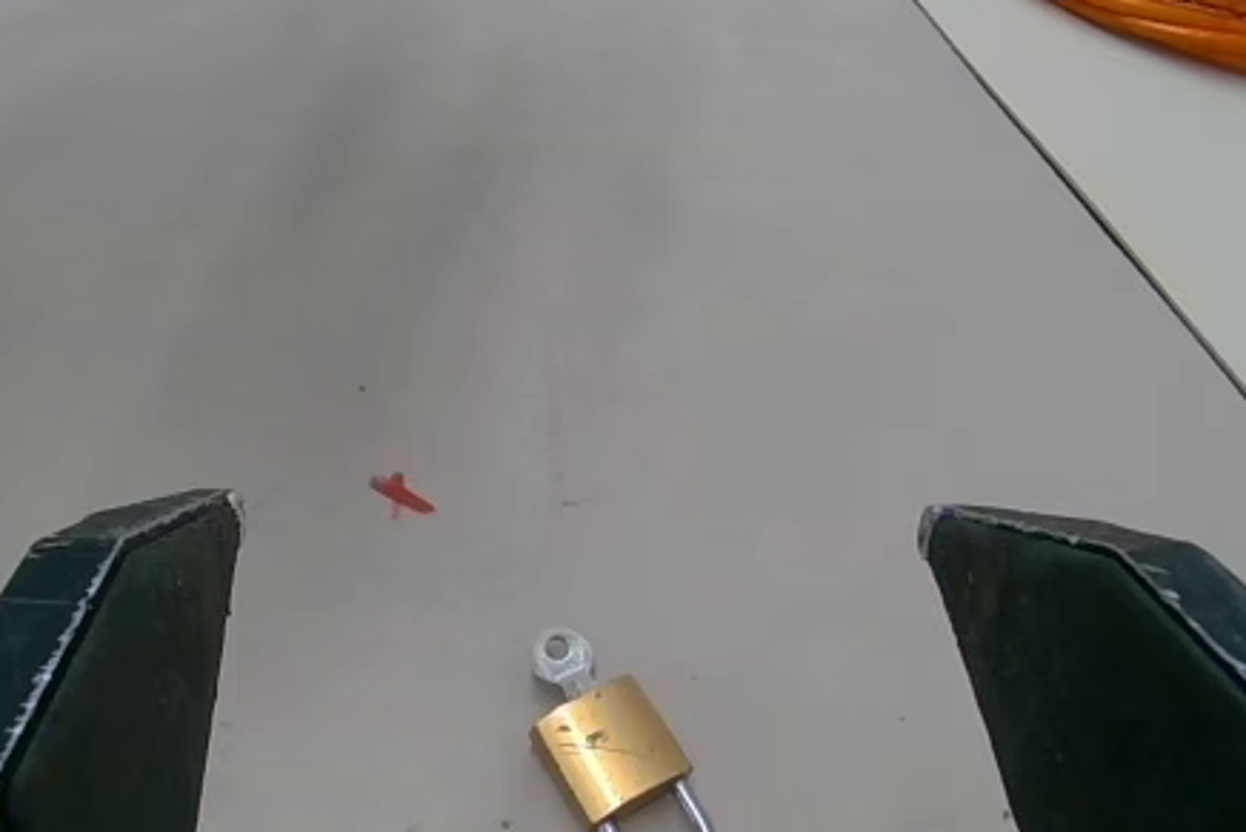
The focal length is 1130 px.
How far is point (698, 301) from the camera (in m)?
0.29
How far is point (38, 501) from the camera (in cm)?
24.3
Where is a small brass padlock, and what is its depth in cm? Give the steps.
Position in the image: (604, 744)
Edges: (568, 797), (667, 728)
Apparent span = √((667 - 568)² + (797 - 728)²) = 121 px
True span ≈ 2.3 cm
Distance = focal length × true span / apparent span = 1130 × 2.3 / 121 = 21.5 cm
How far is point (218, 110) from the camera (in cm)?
32.7
